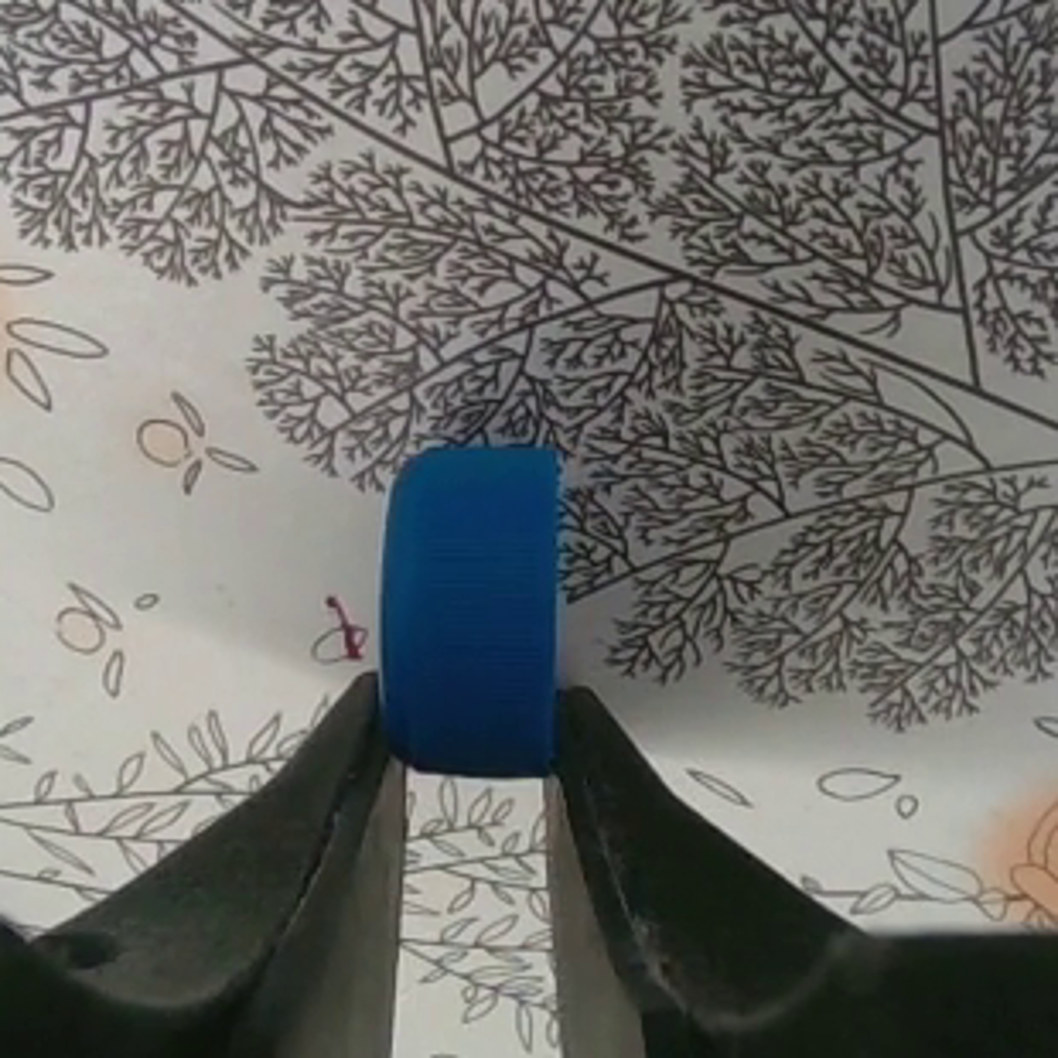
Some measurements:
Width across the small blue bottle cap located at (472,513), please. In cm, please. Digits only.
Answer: 1.6
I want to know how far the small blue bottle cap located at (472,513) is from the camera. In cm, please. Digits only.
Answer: 11.9
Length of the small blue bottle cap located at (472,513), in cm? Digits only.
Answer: 3.0
